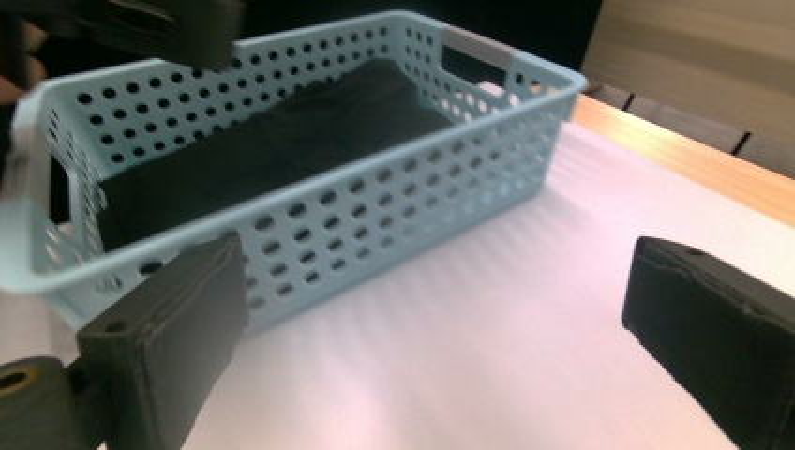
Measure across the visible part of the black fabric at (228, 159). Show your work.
True size ≈ 23.7 cm
Edges: (109, 204), (415, 91)
Apparent size = √((415 − 109)² + (204 − 91)²) = 326 px
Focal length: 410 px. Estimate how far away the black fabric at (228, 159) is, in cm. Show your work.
Depth = focal length × true size ÷ apparent size = 410 × 23.7 ÷ 326 = 29.8 cm
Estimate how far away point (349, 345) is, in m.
0.207
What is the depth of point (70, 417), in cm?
5.2
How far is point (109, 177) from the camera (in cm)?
28.2
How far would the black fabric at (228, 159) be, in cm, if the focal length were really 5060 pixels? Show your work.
Depth = focal length × true size ÷ apparent size = 5060 × 23.7 ÷ 326 = 367.9 cm
